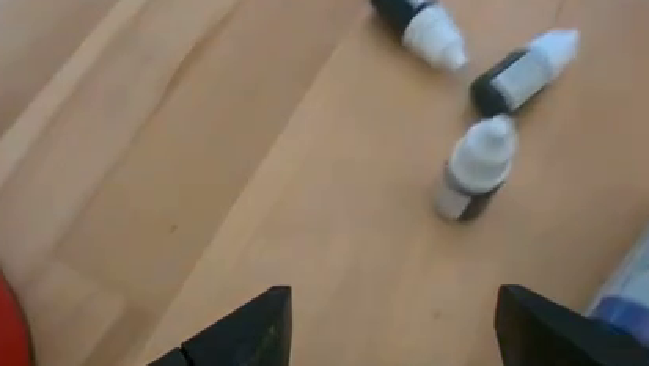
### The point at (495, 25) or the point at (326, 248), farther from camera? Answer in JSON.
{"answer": "point at (495, 25)"}

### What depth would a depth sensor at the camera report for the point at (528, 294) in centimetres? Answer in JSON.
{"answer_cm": 9.6}

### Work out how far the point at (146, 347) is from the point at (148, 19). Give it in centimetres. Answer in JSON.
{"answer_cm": 13.5}

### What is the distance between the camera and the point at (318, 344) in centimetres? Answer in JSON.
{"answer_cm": 15.6}

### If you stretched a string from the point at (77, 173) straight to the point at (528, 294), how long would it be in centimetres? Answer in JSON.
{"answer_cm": 15.8}

